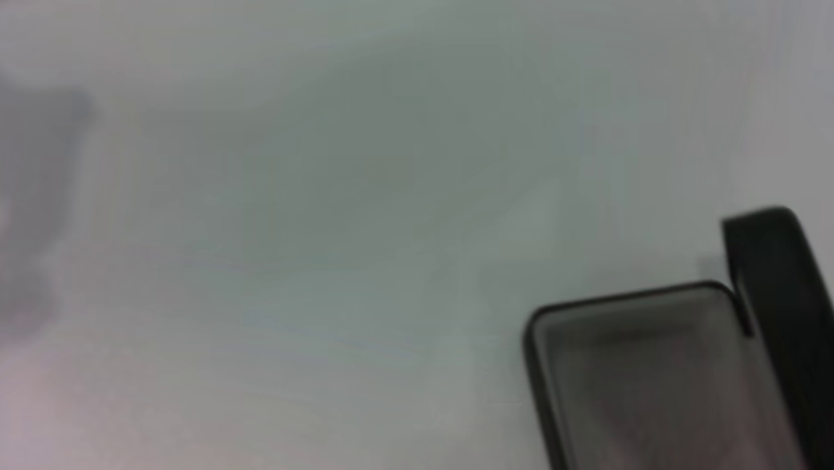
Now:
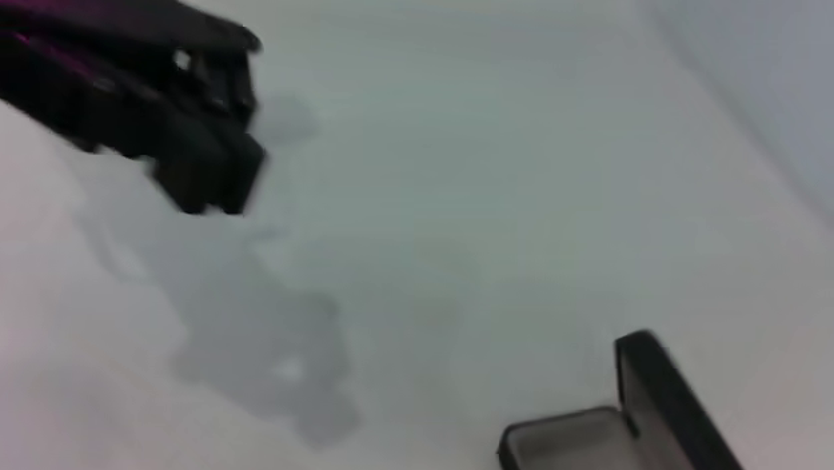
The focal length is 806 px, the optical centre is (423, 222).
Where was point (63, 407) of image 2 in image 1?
out of view
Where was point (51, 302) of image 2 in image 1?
out of view
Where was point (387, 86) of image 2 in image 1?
out of view
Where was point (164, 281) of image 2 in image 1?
[78, 81]
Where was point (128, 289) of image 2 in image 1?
[27, 93]
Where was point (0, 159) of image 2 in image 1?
out of view
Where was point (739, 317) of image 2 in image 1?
out of view
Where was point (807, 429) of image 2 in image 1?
out of view
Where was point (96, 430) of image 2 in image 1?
out of view
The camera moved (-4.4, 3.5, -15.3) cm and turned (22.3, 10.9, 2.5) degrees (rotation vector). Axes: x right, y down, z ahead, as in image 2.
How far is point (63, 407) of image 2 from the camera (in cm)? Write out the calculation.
Same point in image 1: out of view, so can't triangulate
Estimated depth ≈ 35.2 cm
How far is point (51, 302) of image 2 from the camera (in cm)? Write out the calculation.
Same point in image 1: out of view, so can't triangulate
Estimated depth ≈ 38.7 cm
